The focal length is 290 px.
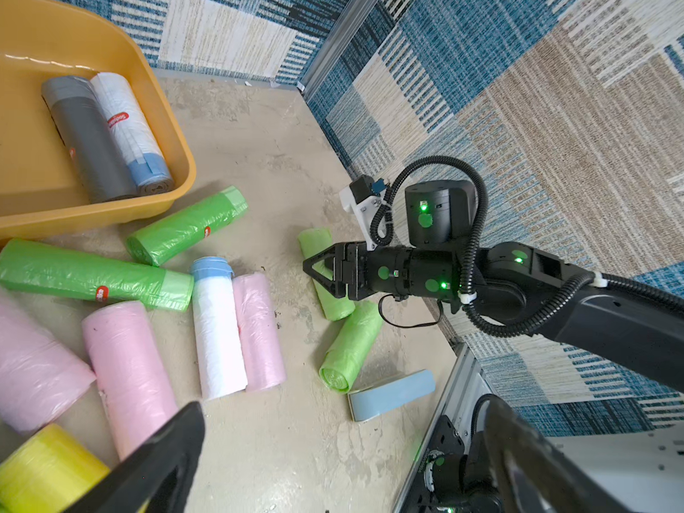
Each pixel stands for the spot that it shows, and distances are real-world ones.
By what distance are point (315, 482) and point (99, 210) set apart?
0.363 m

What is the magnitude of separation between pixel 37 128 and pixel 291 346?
36.9 cm

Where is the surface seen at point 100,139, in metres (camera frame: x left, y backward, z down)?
(0.261, -0.310, -0.119)

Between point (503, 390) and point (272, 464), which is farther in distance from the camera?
point (503, 390)

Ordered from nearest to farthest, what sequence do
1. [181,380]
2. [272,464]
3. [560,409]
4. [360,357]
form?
1. [181,380]
2. [272,464]
3. [360,357]
4. [560,409]

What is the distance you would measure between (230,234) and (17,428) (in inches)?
10.14

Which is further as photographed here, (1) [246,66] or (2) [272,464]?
(1) [246,66]

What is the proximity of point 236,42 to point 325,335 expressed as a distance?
0.512 meters

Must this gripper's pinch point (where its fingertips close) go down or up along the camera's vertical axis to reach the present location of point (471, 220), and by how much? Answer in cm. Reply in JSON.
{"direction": "up", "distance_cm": 8.1}

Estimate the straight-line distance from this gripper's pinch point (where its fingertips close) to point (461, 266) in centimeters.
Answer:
23.7

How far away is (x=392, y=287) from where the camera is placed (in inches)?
14.17

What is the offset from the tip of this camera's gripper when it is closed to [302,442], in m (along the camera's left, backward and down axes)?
(0.051, -0.269, 0.170)

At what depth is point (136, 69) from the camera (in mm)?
354

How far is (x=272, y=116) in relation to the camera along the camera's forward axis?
576 mm

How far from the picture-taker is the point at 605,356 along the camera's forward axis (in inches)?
10.17

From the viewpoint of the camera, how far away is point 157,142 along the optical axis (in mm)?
358

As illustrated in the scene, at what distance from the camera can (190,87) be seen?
18.44 inches

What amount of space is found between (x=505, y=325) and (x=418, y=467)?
31.4 centimetres

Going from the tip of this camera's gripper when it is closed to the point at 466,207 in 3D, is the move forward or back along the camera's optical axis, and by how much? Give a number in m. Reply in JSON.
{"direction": "forward", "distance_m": 0.170}

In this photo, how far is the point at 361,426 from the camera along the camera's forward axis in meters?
0.426

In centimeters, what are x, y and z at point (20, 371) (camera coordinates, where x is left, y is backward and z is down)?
(23.5, -21.4, 7.9)

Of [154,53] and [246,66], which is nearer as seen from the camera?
[154,53]

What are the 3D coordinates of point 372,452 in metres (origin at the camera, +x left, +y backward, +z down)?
(-0.044, -0.421, 0.266)

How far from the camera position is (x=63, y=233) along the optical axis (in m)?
0.282

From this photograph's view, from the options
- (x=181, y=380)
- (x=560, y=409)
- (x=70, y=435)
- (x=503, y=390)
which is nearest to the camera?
(x=70, y=435)

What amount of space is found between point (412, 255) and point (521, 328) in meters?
0.132

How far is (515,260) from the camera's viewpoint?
0.268m
